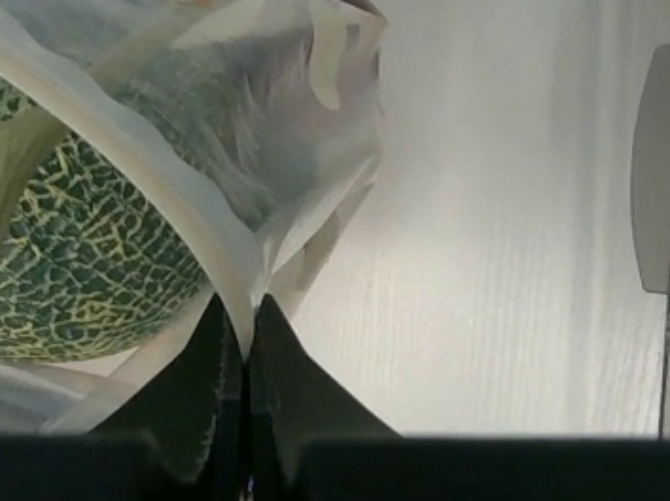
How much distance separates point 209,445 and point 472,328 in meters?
0.346

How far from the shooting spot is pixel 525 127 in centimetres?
38.1

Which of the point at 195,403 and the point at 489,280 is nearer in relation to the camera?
the point at 195,403

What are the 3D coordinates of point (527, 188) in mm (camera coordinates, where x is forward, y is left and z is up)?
(386, -96, 32)

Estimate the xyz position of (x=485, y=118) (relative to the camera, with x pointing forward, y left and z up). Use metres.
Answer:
(0.388, -0.076, 0.068)

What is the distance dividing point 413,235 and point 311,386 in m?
0.322

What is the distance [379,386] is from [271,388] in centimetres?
35.0

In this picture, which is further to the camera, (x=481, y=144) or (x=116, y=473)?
(x=481, y=144)

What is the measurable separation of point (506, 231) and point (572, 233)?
3.2 cm

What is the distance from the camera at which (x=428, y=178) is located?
1.330 ft

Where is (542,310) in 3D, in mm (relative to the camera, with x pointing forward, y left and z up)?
(394, -105, -30)

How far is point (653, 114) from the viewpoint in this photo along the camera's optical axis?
357mm

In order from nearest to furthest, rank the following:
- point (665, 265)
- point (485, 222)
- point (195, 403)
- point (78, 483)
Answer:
point (78, 483), point (195, 403), point (665, 265), point (485, 222)

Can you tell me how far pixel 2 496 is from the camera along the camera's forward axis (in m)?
0.031

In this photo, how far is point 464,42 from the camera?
0.385 metres

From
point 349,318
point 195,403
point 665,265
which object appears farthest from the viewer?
point 349,318

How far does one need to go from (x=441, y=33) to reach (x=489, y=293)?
13.9 cm

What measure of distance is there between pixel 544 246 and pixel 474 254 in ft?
0.117

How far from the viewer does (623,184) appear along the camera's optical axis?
1.206ft

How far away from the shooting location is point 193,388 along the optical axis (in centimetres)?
9.4

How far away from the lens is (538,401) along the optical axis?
0.402 m

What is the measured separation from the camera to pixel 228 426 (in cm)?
8.5
